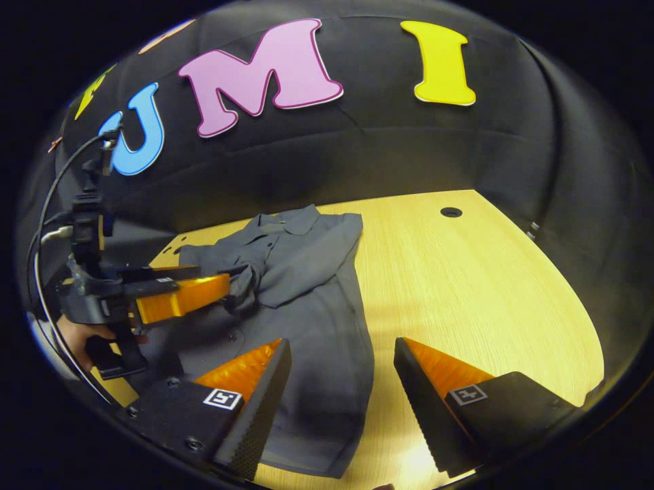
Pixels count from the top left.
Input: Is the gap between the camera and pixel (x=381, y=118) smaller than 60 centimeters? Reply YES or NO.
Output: YES
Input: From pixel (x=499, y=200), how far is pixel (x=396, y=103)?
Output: 46.3 centimeters
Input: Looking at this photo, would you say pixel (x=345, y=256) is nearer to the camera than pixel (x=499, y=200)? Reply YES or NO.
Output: YES
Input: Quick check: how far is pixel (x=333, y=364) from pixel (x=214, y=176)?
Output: 59.5 centimeters
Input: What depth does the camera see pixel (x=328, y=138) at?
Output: 46.7 centimeters
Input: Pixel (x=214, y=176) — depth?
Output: 54.0 centimeters
